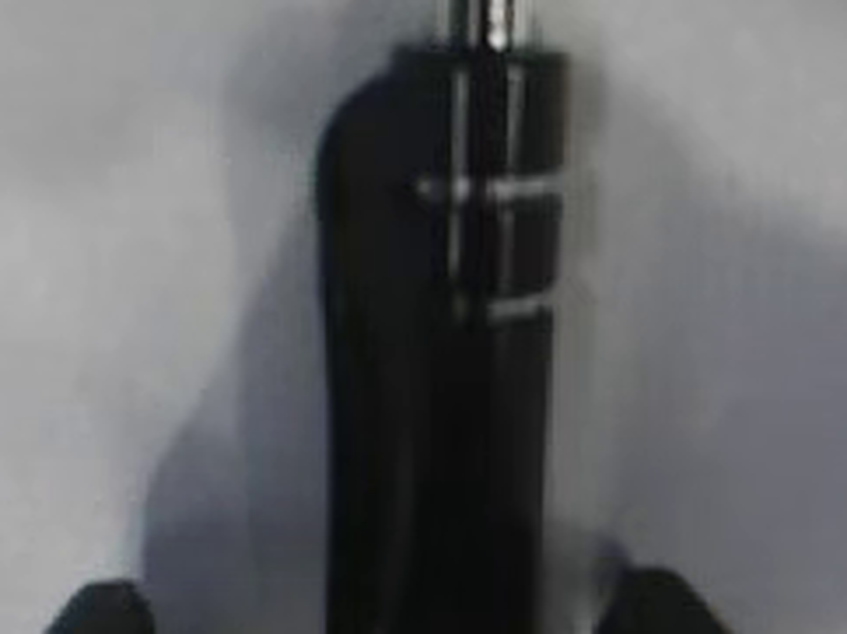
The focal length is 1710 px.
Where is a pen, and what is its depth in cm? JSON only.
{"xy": [439, 159], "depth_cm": 10.7}
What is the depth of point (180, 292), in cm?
11.9
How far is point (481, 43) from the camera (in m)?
0.11
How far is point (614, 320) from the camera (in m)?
0.12
